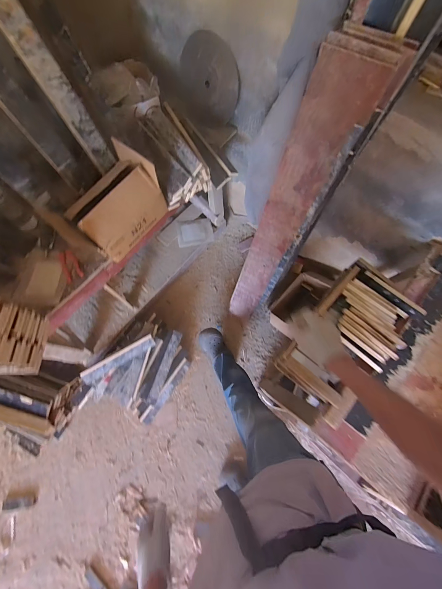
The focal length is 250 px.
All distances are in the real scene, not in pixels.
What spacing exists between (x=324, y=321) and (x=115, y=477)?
1.319 meters

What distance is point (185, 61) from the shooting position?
943 millimetres

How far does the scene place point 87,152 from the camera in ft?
2.782

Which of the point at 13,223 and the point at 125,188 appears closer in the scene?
the point at 125,188

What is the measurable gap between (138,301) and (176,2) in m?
1.200

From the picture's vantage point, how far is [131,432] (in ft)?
4.309

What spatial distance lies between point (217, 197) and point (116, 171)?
0.573m

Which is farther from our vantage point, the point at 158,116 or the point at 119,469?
the point at 119,469

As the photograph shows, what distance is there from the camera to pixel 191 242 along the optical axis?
1.476 meters

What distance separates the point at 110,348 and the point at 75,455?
548 mm

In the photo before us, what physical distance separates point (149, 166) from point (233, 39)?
51.2 centimetres

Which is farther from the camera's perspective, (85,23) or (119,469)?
(119,469)

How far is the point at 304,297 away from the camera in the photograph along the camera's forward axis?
1485 millimetres

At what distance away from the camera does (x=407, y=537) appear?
117.1cm

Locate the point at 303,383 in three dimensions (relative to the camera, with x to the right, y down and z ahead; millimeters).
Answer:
(256, 276, 789)

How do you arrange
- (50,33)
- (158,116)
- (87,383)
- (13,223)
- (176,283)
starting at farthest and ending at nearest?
1. (176,283)
2. (87,383)
3. (158,116)
4. (13,223)
5. (50,33)

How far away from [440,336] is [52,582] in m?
1.866

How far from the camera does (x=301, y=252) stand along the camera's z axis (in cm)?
142.9

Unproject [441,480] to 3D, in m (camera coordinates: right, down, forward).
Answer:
(0.291, 0.245, 0.334)

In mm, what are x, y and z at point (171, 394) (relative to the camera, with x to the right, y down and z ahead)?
(-266, 540, 1368)

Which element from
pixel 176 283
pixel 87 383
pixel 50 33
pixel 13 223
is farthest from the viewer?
pixel 176 283

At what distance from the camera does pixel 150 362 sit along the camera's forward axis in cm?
131.4

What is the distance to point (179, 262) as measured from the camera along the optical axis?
1.470 metres
